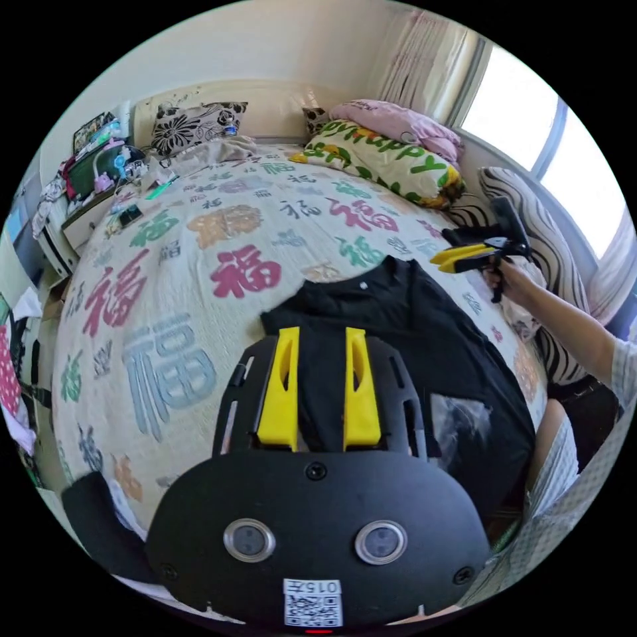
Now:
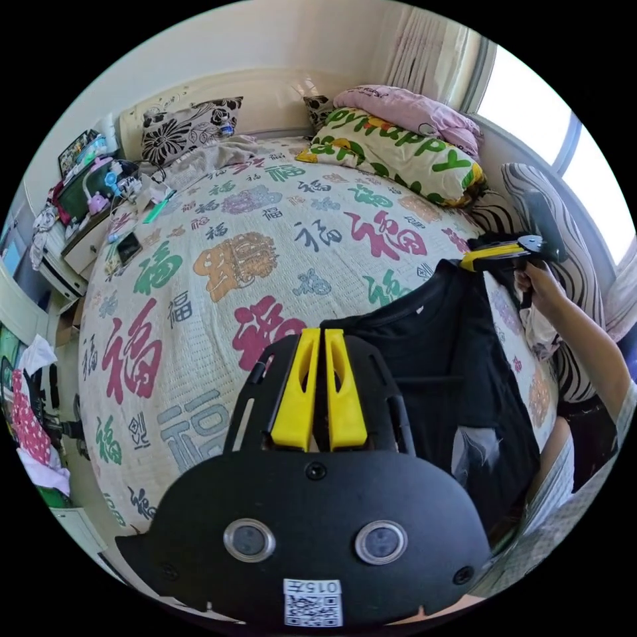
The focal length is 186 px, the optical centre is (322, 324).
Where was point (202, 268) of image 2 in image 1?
[195, 226]
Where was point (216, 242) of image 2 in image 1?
[211, 210]
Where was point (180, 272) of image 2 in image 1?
[174, 228]
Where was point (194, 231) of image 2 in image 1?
[192, 203]
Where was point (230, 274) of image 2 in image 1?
[219, 230]
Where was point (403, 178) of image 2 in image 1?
[384, 179]
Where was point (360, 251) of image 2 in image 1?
[336, 221]
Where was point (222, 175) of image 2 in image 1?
[222, 167]
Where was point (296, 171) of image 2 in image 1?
[287, 168]
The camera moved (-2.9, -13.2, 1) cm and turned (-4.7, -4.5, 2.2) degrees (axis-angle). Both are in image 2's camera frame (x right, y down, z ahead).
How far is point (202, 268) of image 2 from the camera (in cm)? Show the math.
Same point in image 1: (195, 226)
Lens distortion: too large to triangulate
Estimated depth ≈ 34.5 cm
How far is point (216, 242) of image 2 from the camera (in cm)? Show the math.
Same point in image 1: (211, 210)
Lens distortion: too large to triangulate
Estimated depth ≈ 38.3 cm
